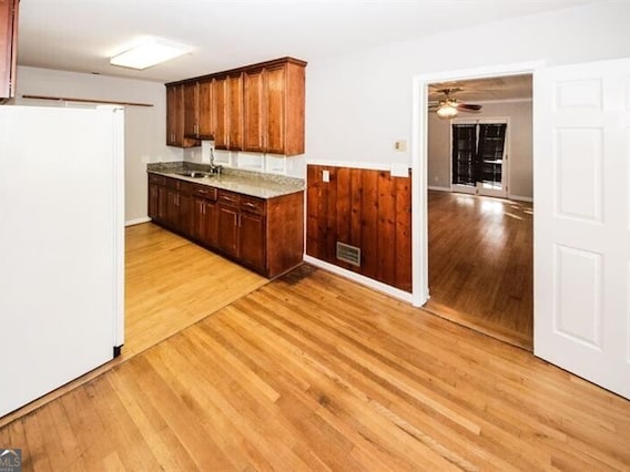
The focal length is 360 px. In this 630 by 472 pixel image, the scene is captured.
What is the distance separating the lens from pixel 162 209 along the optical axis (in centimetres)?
573

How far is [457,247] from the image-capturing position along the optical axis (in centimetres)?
518

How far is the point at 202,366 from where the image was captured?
2.38m

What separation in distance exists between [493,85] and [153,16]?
560 centimetres

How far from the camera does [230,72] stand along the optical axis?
4543 millimetres

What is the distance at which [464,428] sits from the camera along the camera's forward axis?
191 cm

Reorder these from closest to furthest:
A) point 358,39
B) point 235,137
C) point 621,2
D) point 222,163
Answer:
point 621,2
point 358,39
point 235,137
point 222,163

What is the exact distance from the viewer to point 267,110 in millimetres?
4114

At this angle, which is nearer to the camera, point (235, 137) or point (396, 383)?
point (396, 383)

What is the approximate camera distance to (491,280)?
3937 mm

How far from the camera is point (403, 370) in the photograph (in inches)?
94.7

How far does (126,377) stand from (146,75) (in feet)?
14.8

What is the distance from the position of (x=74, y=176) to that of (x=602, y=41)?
10.7ft

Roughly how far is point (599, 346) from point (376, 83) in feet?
8.88

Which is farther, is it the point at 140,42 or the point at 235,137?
the point at 235,137

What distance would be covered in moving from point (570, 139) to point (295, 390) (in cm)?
231

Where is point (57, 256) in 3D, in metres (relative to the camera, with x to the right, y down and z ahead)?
(-1.51, 0.12, 2.05)

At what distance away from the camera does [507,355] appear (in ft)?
8.52

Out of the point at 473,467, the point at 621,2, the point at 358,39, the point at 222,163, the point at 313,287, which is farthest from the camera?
the point at 222,163

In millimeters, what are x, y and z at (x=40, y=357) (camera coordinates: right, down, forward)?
(-1586, 701, 2025)

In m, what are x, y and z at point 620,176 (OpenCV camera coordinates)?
(1.75, -0.34, 2.09)

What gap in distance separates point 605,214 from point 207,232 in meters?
4.04

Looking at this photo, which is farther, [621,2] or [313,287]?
[313,287]
